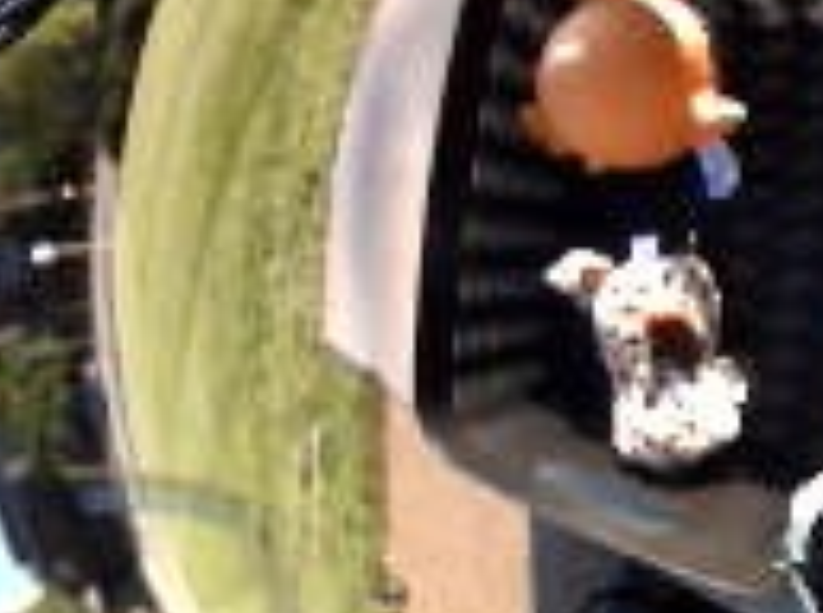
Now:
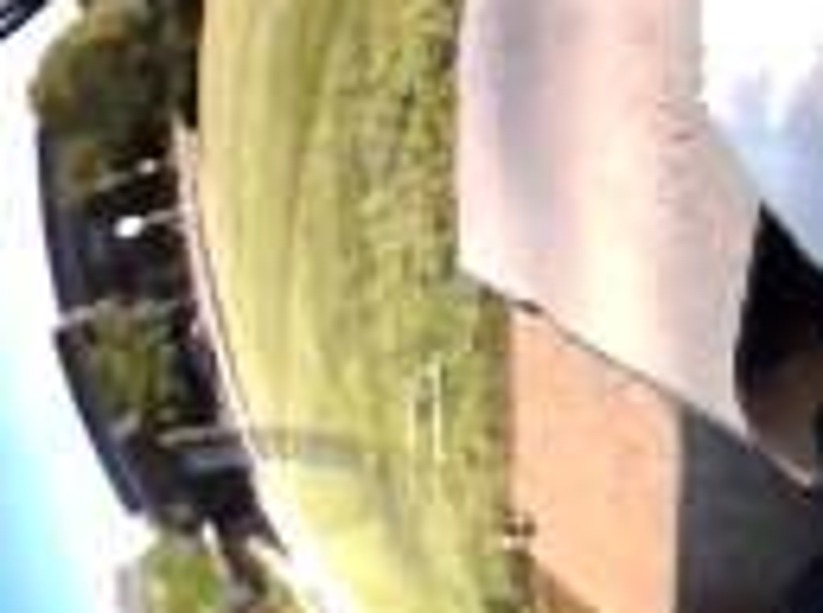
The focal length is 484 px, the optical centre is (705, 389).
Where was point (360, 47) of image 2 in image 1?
[278, 119]
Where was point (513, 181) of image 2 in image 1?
[361, 278]
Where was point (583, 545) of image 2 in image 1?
[450, 612]
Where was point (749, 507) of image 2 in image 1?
[587, 562]
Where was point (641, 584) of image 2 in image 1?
out of view
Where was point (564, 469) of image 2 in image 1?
[432, 535]
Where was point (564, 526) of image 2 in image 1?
[433, 593]
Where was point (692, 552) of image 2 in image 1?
out of view
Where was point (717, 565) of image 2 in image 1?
out of view
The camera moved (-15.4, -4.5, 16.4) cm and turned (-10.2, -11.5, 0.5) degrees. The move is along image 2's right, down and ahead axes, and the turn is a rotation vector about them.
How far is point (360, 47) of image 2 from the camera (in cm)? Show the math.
In image 1: (278, 119)
Lens distortion: too large to triangulate
Estimated depth ≈ 143.6 cm
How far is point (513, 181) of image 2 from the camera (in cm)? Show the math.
In image 1: (361, 278)
Lens distortion: too large to triangulate
Estimated depth ≈ 41.9 cm
